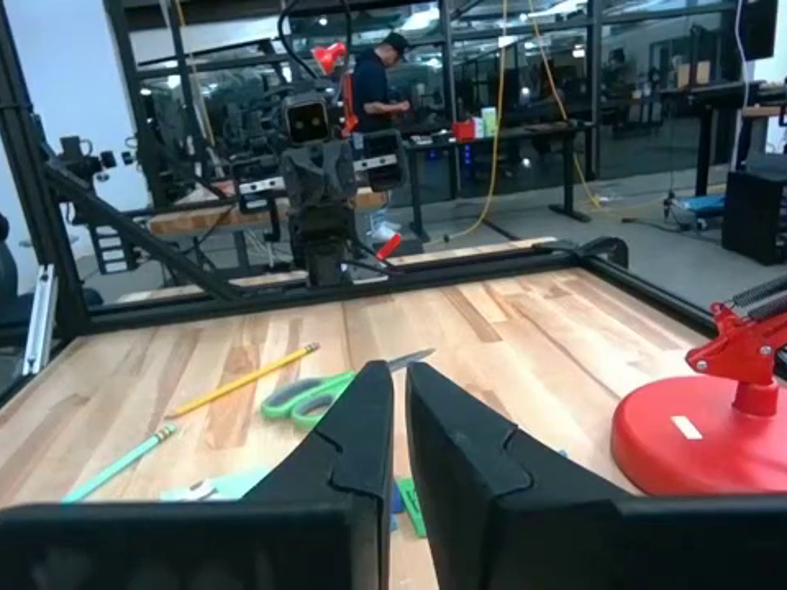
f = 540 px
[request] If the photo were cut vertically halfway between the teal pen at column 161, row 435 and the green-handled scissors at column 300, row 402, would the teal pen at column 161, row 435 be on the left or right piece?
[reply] left
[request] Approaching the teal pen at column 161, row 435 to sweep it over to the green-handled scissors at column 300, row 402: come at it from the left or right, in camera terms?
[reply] left
